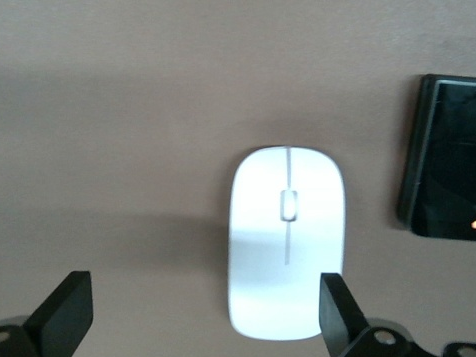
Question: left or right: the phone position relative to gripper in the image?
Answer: Right

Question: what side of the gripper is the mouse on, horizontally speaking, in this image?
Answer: Right

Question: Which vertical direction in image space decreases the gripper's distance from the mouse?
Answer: Up

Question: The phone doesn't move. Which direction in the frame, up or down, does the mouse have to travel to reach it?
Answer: Up

